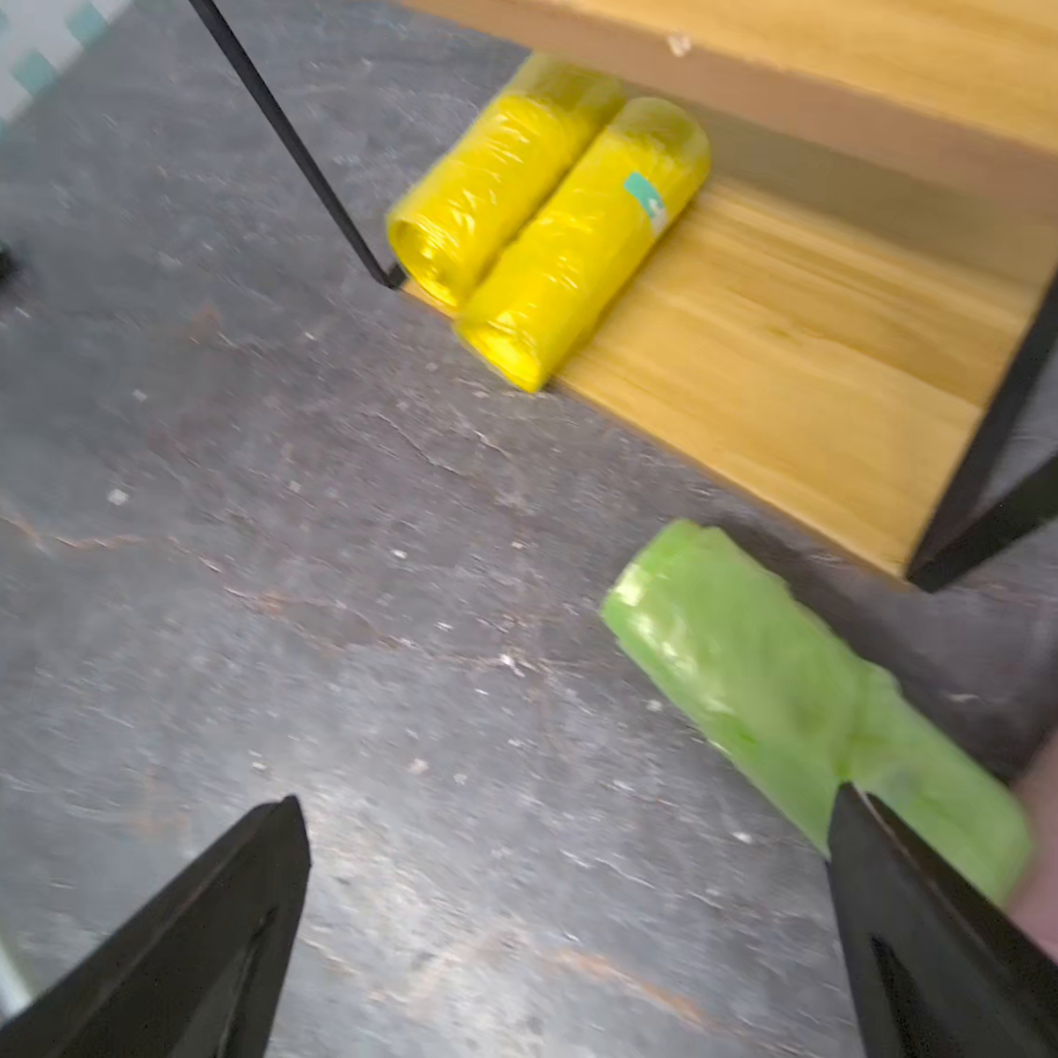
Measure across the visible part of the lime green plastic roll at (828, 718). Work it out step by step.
Actual size ≈ 5.5 cm
Edges: (759, 789), (879, 667)
Apparent size = √((879 − 759)² + (789 − 667)²) = 171 px
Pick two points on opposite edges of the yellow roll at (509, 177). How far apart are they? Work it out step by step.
Actual size ≈ 4.8 cm
Edges: (461, 138), (541, 203)
Apparent size = √((541 − 461)² + (203 − 138)²) = 103 px
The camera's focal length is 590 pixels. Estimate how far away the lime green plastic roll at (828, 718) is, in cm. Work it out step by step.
Distance = focal length × actual size ÷ apparent size = 590 × 5.5 ÷ 171 = 19.0 cm
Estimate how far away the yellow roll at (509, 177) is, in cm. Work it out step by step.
Distance = focal length × actual size ÷ apparent size = 590 × 4.8 ÷ 103 = 27.5 cm
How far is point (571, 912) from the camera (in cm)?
22.3
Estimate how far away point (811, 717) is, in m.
0.190
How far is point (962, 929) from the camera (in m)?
0.064
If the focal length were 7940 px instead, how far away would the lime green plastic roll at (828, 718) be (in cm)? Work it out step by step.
Distance = focal length × actual size ÷ apparent size = 7940 × 5.5 ÷ 171 = 255.4 cm
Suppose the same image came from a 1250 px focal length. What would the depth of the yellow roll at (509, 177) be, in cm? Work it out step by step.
Distance = focal length × actual size ÷ apparent size = 1250 × 4.8 ÷ 103 = 58.3 cm
